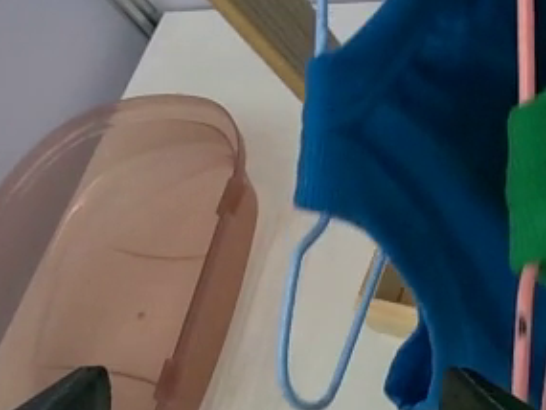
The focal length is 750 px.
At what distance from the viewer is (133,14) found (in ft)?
3.564

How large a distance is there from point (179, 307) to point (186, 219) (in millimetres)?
110

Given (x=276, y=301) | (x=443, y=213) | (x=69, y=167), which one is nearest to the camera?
(x=443, y=213)

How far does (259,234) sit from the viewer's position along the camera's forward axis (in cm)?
80.5

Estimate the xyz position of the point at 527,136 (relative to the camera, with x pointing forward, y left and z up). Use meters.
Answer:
(0.210, -0.071, 0.019)

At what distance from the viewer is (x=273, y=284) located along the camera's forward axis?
0.763 metres

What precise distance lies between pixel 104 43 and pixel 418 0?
0.863m

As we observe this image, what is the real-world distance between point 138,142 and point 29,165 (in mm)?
130

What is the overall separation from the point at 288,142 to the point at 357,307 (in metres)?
0.243

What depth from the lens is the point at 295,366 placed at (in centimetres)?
70.0

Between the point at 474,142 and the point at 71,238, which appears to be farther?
the point at 71,238

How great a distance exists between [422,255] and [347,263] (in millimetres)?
447

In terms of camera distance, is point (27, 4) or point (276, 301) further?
point (27, 4)

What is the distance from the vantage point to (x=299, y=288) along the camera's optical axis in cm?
74.3

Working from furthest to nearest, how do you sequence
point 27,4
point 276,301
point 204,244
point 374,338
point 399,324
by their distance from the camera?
point 27,4, point 204,244, point 276,301, point 374,338, point 399,324

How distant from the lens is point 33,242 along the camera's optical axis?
3.007 feet

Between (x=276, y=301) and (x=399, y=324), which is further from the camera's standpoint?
(x=276, y=301)

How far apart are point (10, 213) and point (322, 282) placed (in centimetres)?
39.0

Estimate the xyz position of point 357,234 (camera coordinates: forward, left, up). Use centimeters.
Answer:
(74.2, -8.3, -3.0)

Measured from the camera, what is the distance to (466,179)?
0.291 m

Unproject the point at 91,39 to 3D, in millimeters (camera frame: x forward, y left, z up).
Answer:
(1053, 248, 224)

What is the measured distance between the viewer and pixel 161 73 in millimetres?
1032

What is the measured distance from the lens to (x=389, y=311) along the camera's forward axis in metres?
0.622
